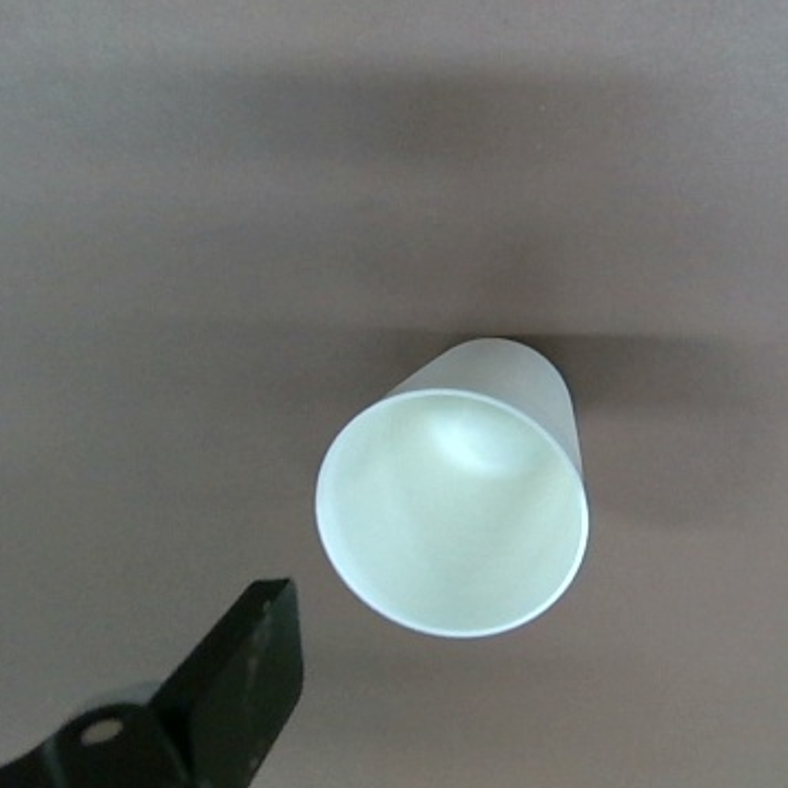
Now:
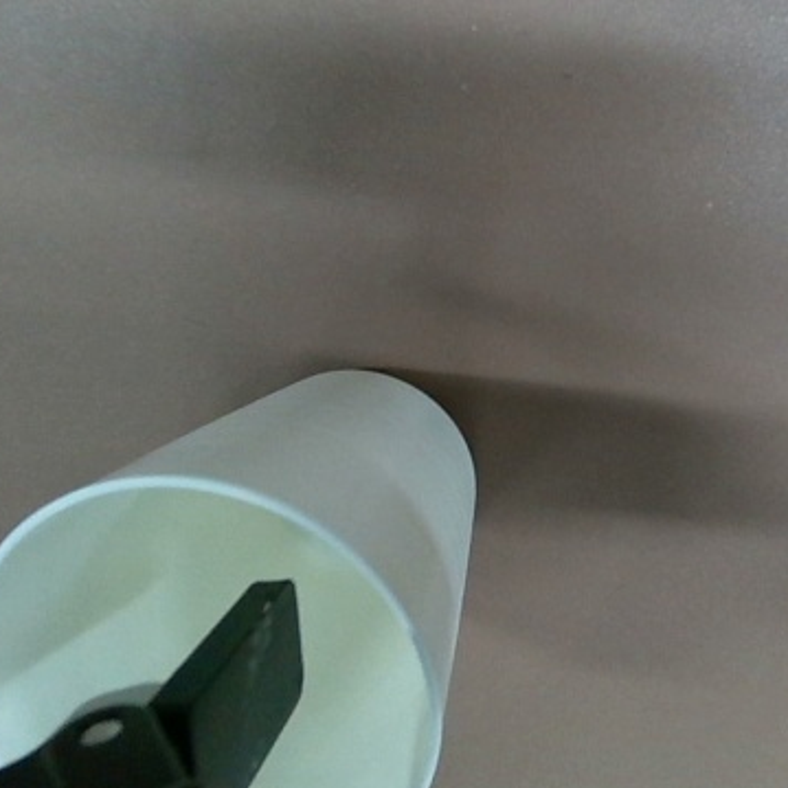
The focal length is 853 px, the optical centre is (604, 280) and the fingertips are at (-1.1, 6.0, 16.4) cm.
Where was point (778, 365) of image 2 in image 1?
[762, 304]
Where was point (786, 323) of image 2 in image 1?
[765, 275]
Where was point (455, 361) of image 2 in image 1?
[550, 323]
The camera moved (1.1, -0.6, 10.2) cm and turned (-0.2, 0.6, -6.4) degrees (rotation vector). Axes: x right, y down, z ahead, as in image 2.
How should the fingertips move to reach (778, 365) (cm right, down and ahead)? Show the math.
Match in image 1: (762, 304)
Lens distortion: small
With the camera's turn undone = (762, 304) rotated by (0.2, -0.6, 6.4) degrees = (749, 318)
Parallax in y = 318 − 365 = -47 px
Pixels from centre = 318 − 280 = 38 px
Depth = (focal length × move down − pixels from centre × move ahead) ÷ parallax = (853 × (-0.6) − 38 × 10.2) ÷ (-47) = (-511.8 − 387.6) ÷ (-47) = -899.4 ÷ (-47) = 19.1 cm
Right of the camera = (x − centre x) × depth ÷ focal length = (778 − 604) × 19.1 ÷ 853 = 3.9 cm
Down from the camera = (y − centre y) × depth ÷ focal length = (365 − 280) × 19.1 ÷ 853 = 1.9 cm
Offset = (right, down, depth) − fingertips = (3.9, 1.9, 19.1) − (-1.1, 6.0, 16.4) = (5.0, -4.1, 2.7) cm
Between the fingers? no
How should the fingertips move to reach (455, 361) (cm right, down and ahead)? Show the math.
Match in image 1: (550, 323)
Lens distortion: small
With the camera's turn undone = (550, 323) rotated by (0.2, -0.6, 6.4) degrees = (537, 313)
Parallax in x = 537 − 455 = 82 px
Pixels from centre = 537 − 604 = -67 px
Depth = (focal length × move right − pixels from centre × move ahead) ÷ parallax = (853 × 1.1 − (-67) × 10.2) ÷ 82 = (938.3 − (-683.4)) ÷ 82 = 1621.7 ÷ 82 = 19.8 cm
Right of the camera = (x − centre x) × depth ÷ focal length = (455 − 604) × 19.8 ÷ 853 = -3.5 cm
Down from the camera = (y − centre y) × depth ÷ focal length = (361 − 280) × 19.8 ÷ 853 = 1.9 cm
Offset = (right, down, depth) − fingertips = (-3.5, 1.9, 19.8) − (-1.1, 6.0, 16.4) = (-2.4, -4.1, 3.4) cm
Between the fingers? no
